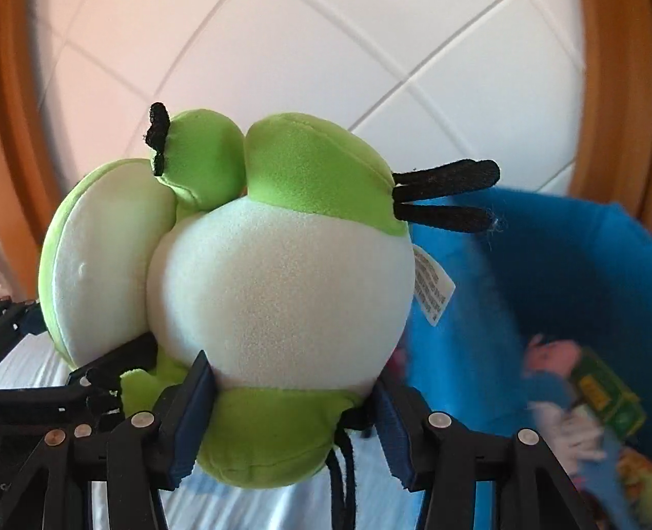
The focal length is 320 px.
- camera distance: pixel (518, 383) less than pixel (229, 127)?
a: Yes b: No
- b: No
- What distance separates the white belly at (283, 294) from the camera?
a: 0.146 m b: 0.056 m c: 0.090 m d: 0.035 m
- c: 0.090 m
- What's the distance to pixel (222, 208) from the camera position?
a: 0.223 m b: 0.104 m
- b: 0.104 m
